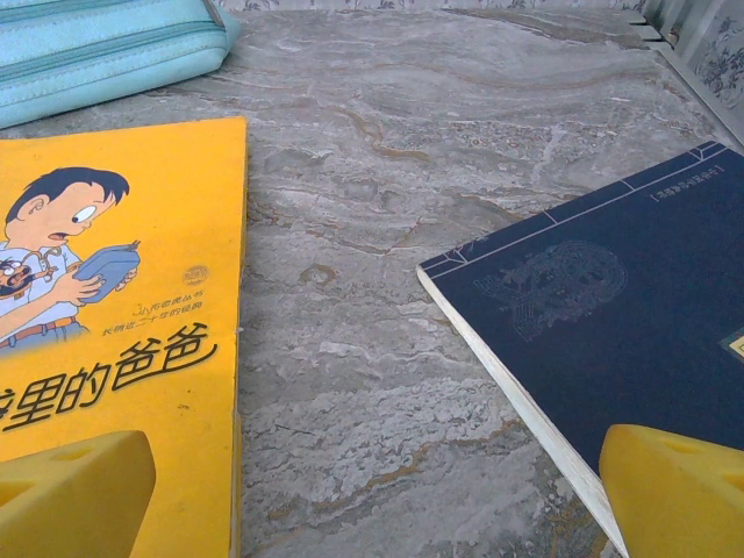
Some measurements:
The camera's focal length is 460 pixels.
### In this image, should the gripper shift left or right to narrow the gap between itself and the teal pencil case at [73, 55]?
left

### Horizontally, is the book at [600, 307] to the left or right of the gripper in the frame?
right

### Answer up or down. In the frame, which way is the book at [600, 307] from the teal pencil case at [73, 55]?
down

